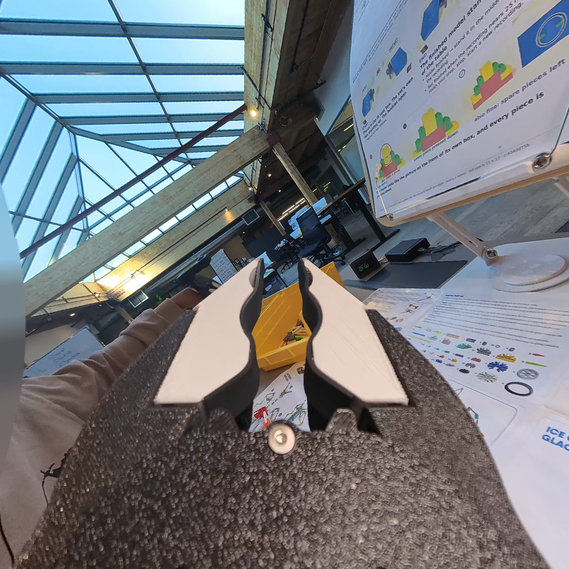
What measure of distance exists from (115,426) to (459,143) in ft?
1.174

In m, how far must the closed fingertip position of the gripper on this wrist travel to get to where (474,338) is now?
0.280

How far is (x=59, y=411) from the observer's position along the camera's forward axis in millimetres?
368

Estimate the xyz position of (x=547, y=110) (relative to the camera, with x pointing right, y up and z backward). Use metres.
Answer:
(0.205, 0.136, -0.186)

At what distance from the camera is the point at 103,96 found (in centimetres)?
429.2

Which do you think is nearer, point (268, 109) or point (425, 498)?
point (425, 498)

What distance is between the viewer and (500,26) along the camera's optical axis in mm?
201

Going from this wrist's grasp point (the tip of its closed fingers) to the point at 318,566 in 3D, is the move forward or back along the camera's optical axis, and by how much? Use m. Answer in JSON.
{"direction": "back", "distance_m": 0.116}

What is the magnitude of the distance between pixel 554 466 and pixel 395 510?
221 millimetres

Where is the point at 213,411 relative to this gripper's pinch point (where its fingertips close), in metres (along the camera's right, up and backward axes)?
(-0.019, -0.048, 0.090)

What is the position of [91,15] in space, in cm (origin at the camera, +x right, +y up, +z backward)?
(-260.0, 362.1, -321.4)

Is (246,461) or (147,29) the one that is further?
(147,29)

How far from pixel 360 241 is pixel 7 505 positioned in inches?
189.24

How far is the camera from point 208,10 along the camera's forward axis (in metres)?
3.546

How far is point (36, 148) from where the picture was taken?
14.666 feet

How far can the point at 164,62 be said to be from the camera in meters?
4.058

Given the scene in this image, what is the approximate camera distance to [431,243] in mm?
2413

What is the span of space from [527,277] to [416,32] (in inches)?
12.73

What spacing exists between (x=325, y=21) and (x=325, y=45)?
0.442 m

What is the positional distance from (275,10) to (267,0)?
0.135 metres

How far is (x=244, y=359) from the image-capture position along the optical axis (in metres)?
0.073

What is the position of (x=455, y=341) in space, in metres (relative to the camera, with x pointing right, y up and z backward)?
(0.218, -0.073, -0.304)

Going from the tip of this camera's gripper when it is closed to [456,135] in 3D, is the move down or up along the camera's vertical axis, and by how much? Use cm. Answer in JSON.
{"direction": "up", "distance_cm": 14.7}

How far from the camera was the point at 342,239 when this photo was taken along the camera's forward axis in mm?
4551

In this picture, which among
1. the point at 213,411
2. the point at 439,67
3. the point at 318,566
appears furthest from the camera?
the point at 439,67

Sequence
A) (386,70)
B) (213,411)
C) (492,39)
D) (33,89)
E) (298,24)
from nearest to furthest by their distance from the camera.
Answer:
(213,411), (492,39), (386,70), (298,24), (33,89)

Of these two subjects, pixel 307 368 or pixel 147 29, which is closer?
pixel 307 368
